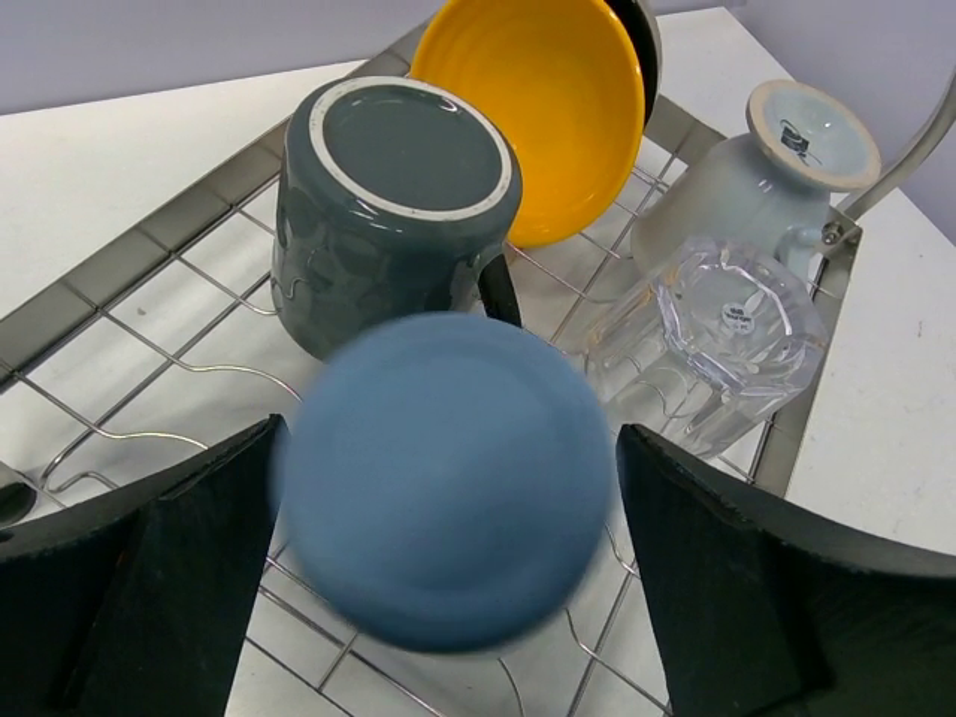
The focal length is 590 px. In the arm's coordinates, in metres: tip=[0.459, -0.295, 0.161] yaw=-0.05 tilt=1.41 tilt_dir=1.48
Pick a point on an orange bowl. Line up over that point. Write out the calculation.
Orange bowl: pixel (548, 67)
Spot straight below the gripper: (381, 550)
Gap right in the image ≈ 0.048 m
Gap up in the image ≈ 0.210 m
Image right, in the arm's axes = (cos(yaw), sin(yaw)) = (cos(-0.05), sin(-0.05)) = (0.999, -0.050)
Image up, in the arm's axes = (-sin(yaw), cos(yaw)) = (0.050, 0.999)
Move = gap right · image right + gap up · image up = 0.048 · (0.999, -0.050) + 0.210 · (0.050, 0.999) = (0.058, 0.207) m
Target = tip + move = (0.459, -0.295) + (0.058, 0.207) = (0.517, -0.088) m
Distance to move = √(0.058² + 0.207²) = 0.215 m
Already lined up (within 0.02 m)? 0.215 ≥ 0.02, so no
